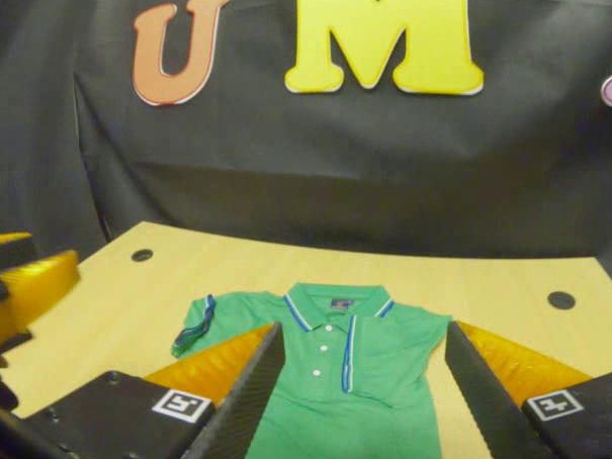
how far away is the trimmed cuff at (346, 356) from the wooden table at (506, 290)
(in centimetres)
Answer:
30.1
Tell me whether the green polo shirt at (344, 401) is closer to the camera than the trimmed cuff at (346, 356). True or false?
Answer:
True
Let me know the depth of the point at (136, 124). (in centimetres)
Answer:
73.9
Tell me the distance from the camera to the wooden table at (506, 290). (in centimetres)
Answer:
48.0
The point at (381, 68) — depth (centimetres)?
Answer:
46.4
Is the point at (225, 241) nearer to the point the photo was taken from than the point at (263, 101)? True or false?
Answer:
False
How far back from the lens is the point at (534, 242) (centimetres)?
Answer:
51.2
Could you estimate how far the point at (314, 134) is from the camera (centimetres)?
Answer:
56.6
